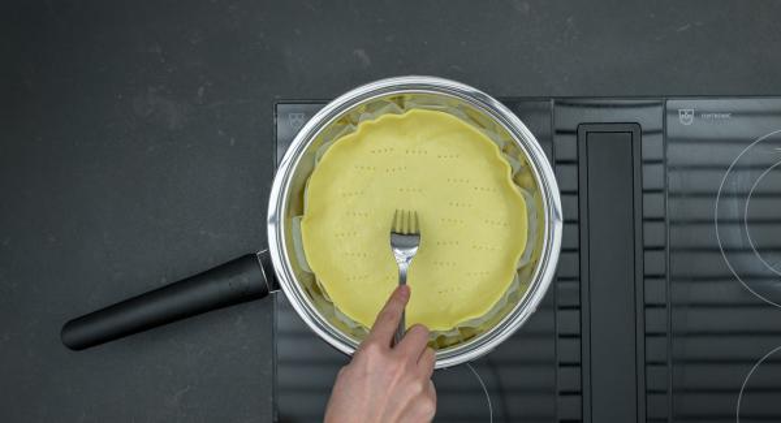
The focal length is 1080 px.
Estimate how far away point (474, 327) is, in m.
0.964
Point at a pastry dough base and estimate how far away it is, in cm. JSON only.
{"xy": [441, 206], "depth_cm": 95.8}
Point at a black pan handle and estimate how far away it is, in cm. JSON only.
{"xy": [175, 301], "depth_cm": 97.8}
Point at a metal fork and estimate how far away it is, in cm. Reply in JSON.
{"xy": [404, 250], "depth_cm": 92.8}
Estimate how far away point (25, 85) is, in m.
1.074
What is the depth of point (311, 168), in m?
0.963
